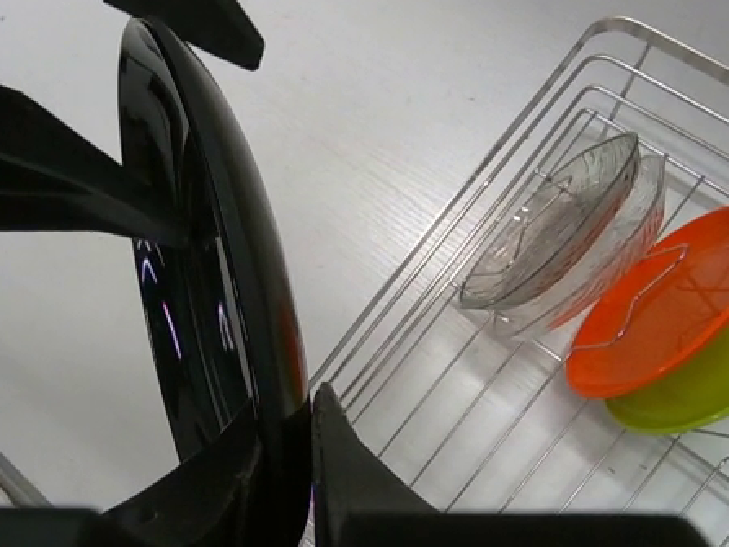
What's the range from the camera to pixel 625,66? -> Roughly 53.5 centimetres.
What's the range from the camera to pixel 566,475? -> Roughly 46.1 centimetres.
What's the range from the camera to pixel 532,266? -> Roughly 38.8 centimetres.
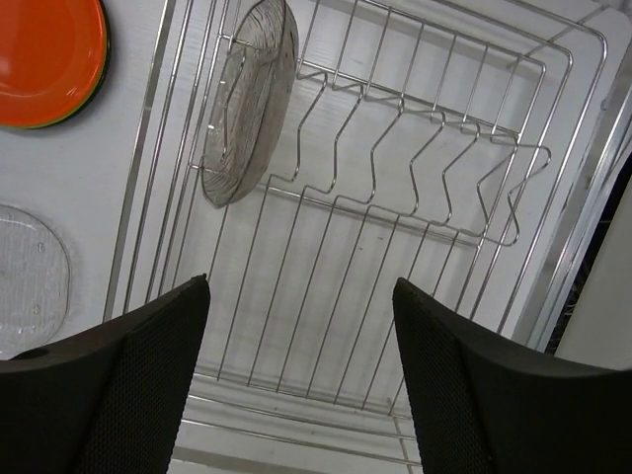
What's the range from the camera to pixel 196,212? -> Roughly 36.4 centimetres.
What's the range from the camera to pixel 482,354? -> Roughly 7.7 centimetres.
What's the range from the camera to pixel 92,152? -> Roughly 34.4 centimetres.
